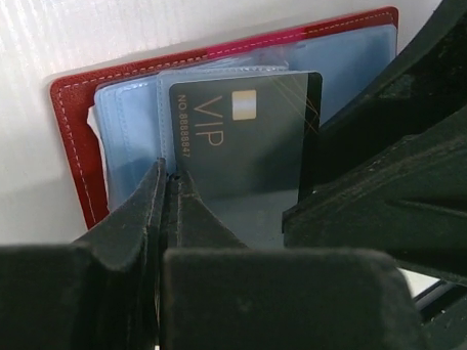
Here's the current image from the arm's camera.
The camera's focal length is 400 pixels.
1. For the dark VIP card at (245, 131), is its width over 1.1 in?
Yes.
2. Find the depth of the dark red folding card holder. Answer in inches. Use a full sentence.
The image puts the dark red folding card holder at a depth of 5.5 in.
